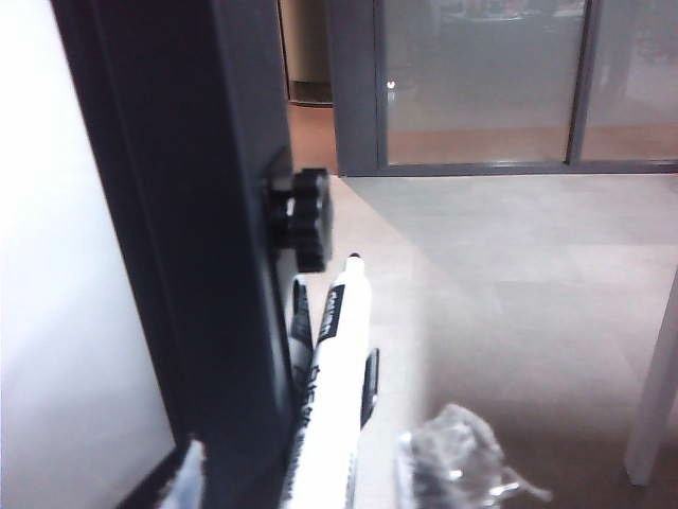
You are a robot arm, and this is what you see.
How far forward of the tool tip is the round black knob at column 309, row 220, along the tool axis? Report lengths in meters. Reply in plain English.
=> Projected onto the approach axis, the distance from the fingertips to the round black knob at column 309, row 220 comes to 0.025 meters.
sideways + vertical offset from gripper axis to the round black knob at column 309, row 220
Report lengths in meters. Reply in plain English.
=> To center the round black knob at column 309, row 220 on the tool axis, the gripper moves 0.001 meters right and 0.036 meters up.
